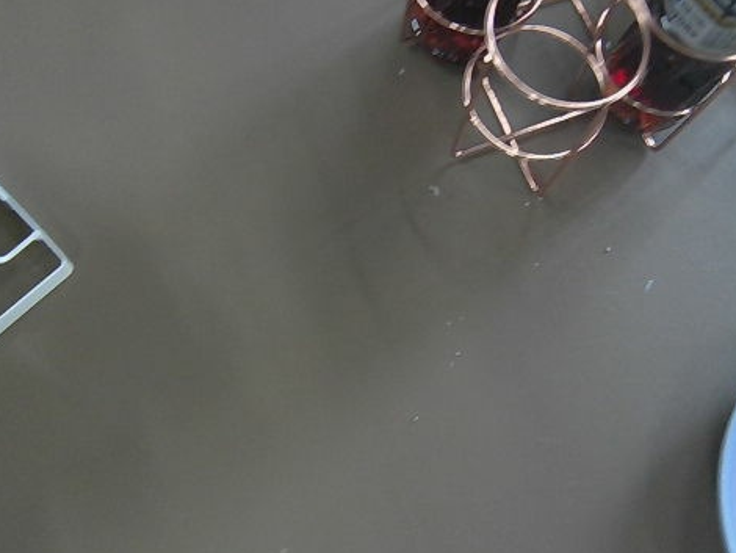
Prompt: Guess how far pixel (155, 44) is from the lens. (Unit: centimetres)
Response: It's about 48.4 cm away.

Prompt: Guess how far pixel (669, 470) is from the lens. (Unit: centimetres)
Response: It's about 43.1 cm away.

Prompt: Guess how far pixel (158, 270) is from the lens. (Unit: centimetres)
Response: It's about 44.4 cm away.

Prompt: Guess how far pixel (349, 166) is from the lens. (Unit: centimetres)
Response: It's about 47.1 cm away.

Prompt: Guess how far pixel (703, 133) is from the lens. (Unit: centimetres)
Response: It's about 49.5 cm away.

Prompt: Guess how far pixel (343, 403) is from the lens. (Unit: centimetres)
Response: It's about 42.9 cm away.

